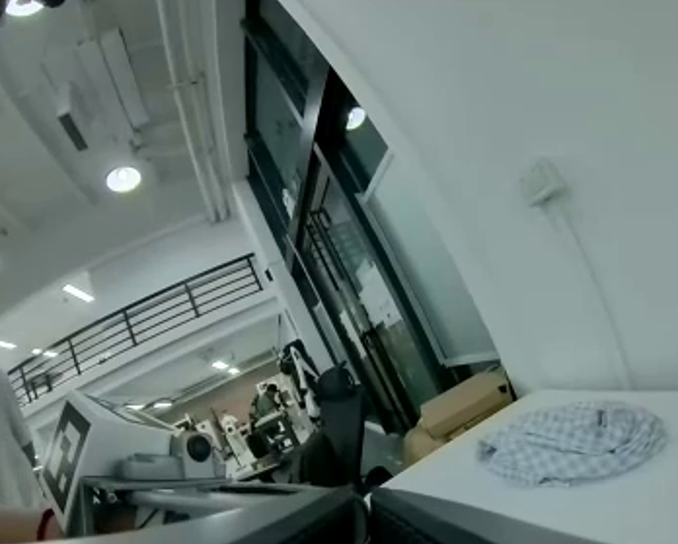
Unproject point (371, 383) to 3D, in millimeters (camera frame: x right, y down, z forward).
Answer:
(343, 1193, 3003)

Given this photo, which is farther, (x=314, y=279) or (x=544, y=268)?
(x=314, y=279)

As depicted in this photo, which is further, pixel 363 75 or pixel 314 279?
pixel 314 279

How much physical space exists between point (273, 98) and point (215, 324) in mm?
3370

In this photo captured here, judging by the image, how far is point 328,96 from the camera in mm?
1813

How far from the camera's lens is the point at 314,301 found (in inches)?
157.85

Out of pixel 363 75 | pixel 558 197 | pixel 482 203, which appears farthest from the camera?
pixel 363 75

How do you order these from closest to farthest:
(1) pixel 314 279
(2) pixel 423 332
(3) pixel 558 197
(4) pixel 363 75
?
(3) pixel 558 197 → (4) pixel 363 75 → (2) pixel 423 332 → (1) pixel 314 279

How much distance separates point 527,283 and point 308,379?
11.542 ft

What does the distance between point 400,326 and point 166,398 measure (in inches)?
180.02

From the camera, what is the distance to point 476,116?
0.700 meters

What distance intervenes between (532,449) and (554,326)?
1.311 feet

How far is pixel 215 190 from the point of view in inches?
191.51

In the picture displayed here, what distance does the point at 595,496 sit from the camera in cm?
23.6

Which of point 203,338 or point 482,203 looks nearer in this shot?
point 482,203

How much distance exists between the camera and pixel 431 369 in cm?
171.3

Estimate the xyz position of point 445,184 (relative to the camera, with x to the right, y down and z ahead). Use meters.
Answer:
(0.312, -0.273, 0.868)

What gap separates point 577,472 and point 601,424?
4.05 inches

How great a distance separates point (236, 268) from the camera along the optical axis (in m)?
4.952

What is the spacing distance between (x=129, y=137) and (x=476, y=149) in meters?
4.684

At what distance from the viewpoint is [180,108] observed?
136.47 inches

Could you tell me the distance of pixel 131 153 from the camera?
3.903 m

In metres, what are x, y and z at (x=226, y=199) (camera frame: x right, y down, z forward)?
(-1.944, -1.303, 5.157)
